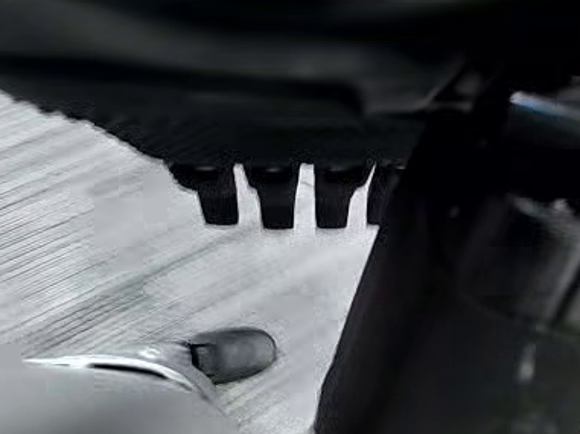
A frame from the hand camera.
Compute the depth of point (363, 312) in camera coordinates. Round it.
6 centimetres
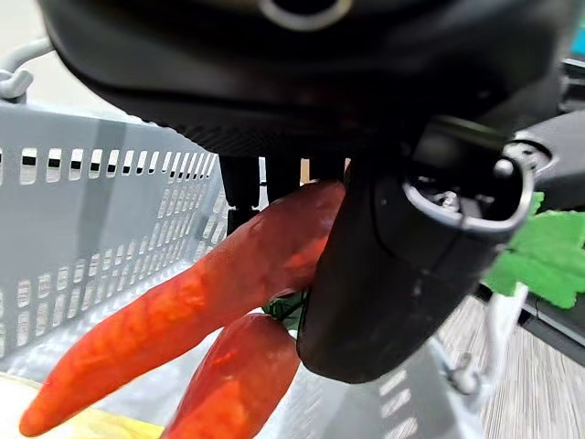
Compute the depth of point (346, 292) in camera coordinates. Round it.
7 centimetres
